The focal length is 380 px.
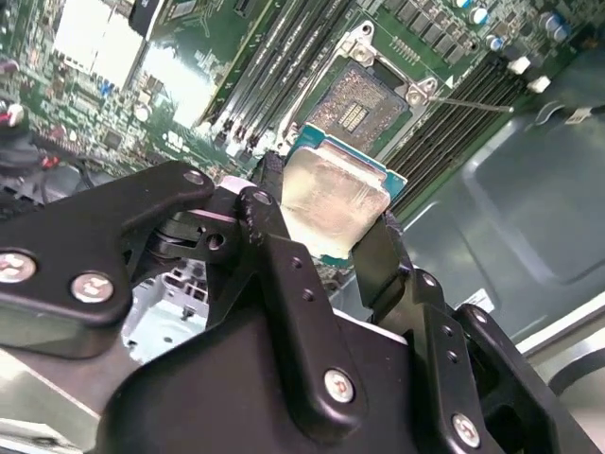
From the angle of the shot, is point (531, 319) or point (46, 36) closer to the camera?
point (531, 319)

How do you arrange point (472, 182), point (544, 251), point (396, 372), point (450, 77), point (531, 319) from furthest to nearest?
1. point (472, 182)
2. point (450, 77)
3. point (544, 251)
4. point (531, 319)
5. point (396, 372)

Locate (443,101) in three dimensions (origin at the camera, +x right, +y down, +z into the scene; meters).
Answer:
(0.097, -0.084, 0.252)

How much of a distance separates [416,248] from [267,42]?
177mm

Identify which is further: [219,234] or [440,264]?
[440,264]

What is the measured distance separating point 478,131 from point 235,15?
0.180 metres

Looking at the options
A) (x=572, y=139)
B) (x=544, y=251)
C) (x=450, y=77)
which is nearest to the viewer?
(x=544, y=251)

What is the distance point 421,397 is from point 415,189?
231 millimetres

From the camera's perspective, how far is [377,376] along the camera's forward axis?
0.077m

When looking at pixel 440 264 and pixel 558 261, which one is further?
pixel 440 264

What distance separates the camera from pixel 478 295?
0.213 meters

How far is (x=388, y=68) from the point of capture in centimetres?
23.9

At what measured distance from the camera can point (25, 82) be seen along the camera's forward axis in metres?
0.245

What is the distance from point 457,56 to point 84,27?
22.6cm

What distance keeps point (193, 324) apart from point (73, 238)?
0.686 ft

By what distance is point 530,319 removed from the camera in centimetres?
17.4

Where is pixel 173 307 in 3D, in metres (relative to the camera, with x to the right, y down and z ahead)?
(-0.086, 0.056, 0.253)

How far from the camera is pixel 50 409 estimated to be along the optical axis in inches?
2.15

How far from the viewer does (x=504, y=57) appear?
8.70 inches

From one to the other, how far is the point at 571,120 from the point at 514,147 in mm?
36

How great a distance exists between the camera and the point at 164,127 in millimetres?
264

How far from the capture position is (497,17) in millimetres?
224

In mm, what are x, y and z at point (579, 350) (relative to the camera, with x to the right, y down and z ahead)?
(227, 102, 302)
